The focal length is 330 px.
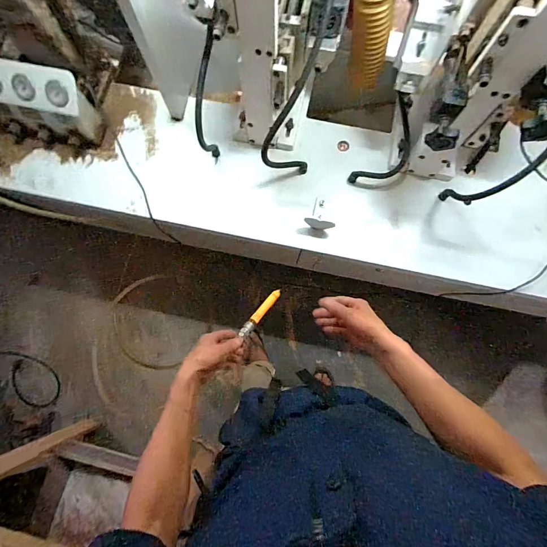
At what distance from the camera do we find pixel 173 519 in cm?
48.2

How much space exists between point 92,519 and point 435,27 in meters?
1.833

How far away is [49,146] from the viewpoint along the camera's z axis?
100.1 centimetres

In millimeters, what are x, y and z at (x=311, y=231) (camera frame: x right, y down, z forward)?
(106, -119, 936)

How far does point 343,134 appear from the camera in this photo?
101.7 centimetres

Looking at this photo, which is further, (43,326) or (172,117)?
(43,326)

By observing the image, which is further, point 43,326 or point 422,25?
point 43,326

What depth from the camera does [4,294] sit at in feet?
4.169

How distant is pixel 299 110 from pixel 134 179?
54.0cm

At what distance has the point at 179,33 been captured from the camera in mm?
852

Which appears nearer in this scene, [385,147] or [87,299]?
[385,147]

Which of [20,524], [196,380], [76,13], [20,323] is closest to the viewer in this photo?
[196,380]

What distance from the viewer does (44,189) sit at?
3.300ft

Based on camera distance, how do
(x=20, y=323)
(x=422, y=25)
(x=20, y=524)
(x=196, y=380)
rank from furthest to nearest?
(x=20, y=323) → (x=20, y=524) → (x=422, y=25) → (x=196, y=380)

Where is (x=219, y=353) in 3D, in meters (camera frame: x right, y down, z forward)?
(-0.109, 0.161, 0.666)

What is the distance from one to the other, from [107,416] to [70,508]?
14.31 inches

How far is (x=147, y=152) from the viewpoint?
99.3 cm

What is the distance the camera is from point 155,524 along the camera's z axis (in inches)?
18.25

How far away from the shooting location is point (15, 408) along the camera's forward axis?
4.586ft

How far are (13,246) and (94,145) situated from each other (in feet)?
2.019

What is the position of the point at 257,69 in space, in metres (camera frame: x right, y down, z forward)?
(-0.041, -0.535, 0.865)

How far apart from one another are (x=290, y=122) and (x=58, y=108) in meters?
0.634

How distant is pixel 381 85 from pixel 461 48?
41.4 centimetres
